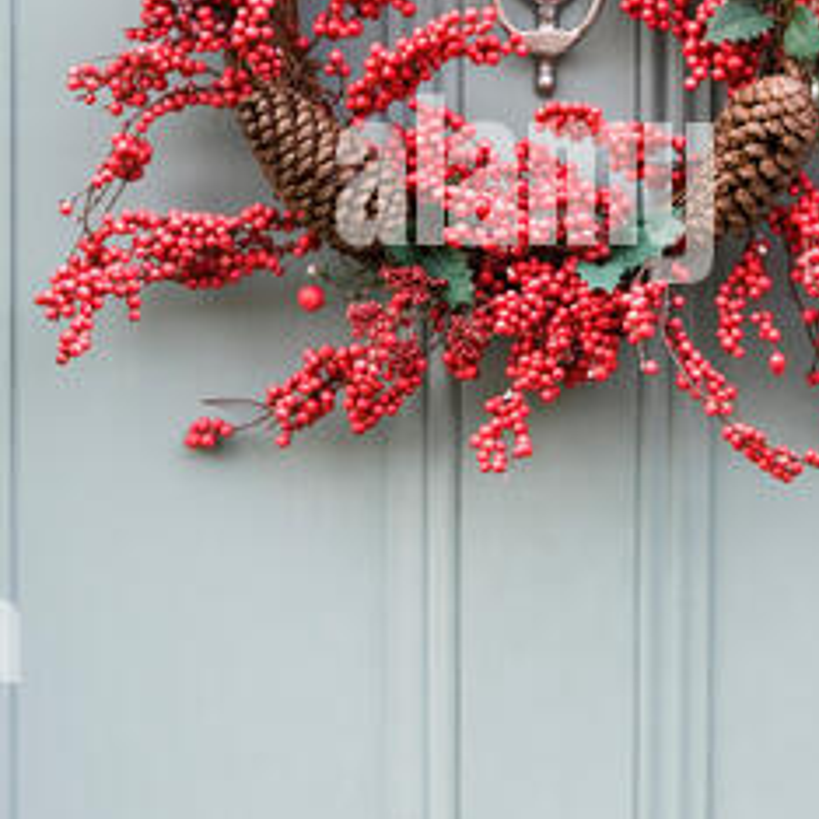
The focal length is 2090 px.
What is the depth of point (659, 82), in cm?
125.6
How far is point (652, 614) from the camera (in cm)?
125.3
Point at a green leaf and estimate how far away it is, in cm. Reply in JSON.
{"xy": [635, 250], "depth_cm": 116.6}
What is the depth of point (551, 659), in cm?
125.7
